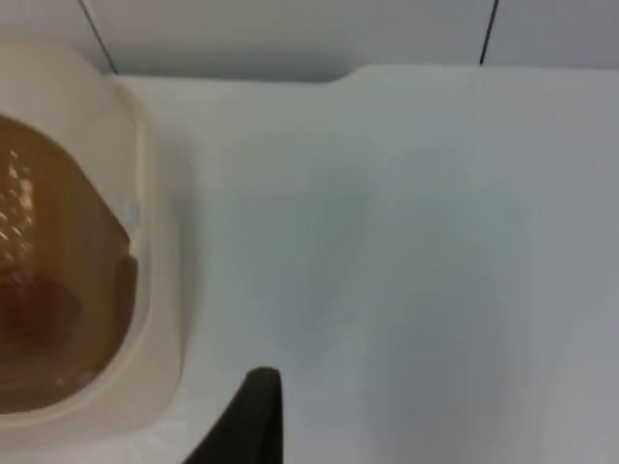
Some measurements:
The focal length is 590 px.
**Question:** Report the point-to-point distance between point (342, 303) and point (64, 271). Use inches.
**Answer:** 9.3 inches

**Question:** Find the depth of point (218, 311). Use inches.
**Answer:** 19.7 inches

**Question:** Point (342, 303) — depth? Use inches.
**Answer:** 19.5 inches

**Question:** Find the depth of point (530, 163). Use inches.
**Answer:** 21.5 inches

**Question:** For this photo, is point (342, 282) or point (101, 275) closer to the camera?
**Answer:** point (101, 275)

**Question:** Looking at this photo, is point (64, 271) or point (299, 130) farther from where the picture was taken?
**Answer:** point (299, 130)

